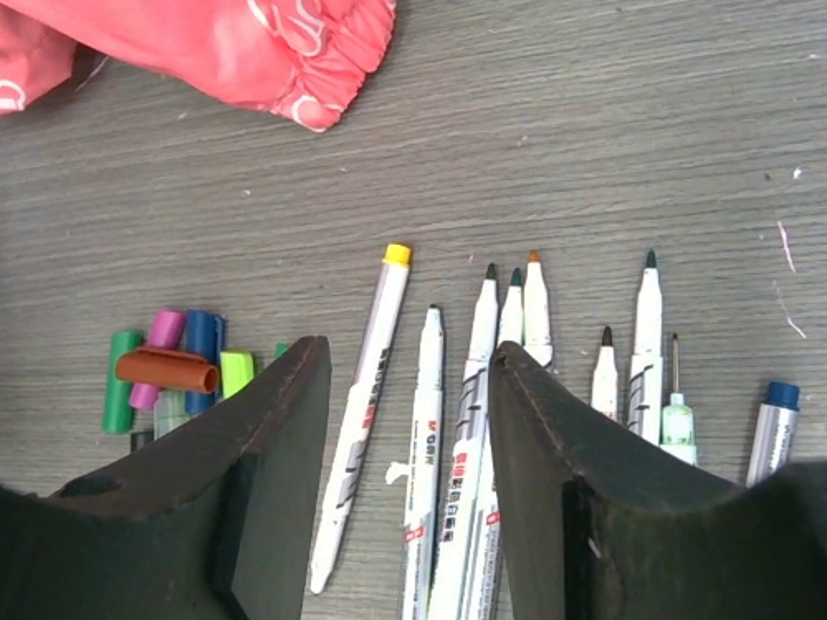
1. what depth is the white pen @ <366, 389> at
Options: 8.9 centimeters | 18.1 centimeters | 12.7 centimeters | 25.8 centimeters
25.8 centimeters
2. Is the yellow cap @ <399, 253> left or right of the gripper, and by how much?
left 0.4 centimeters
3. Advance the TCP 20 centimeters along its approach direction: would it remain short of the magenta cap @ <166, 331>?
Options: Yes | No
No
4. How far must you still advance to be level with the yellow cap @ <399, 253>?
Options: 13.7 centimeters | 6.2 centimeters | 20.4 centimeters | 9.2 centimeters
9.2 centimeters
5. How far across, left or right, is the magenta cap @ <166, 331> from the jaws?
Options: right 9.9 centimeters | left 9.9 centimeters
left 9.9 centimeters
